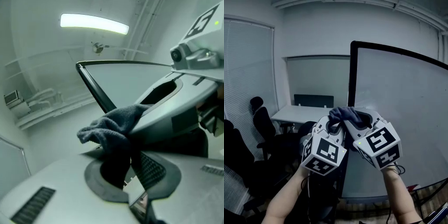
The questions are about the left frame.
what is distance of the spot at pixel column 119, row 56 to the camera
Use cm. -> Estimated at 209.9 cm.
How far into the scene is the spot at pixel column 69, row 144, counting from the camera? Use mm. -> I'd say 1579 mm.
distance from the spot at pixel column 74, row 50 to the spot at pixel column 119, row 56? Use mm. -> Around 1321 mm, point to point.
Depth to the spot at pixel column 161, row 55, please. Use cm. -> The depth is 169.3 cm.
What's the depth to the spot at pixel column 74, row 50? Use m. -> About 1.422 m from the camera.
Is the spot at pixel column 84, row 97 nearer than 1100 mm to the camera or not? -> no
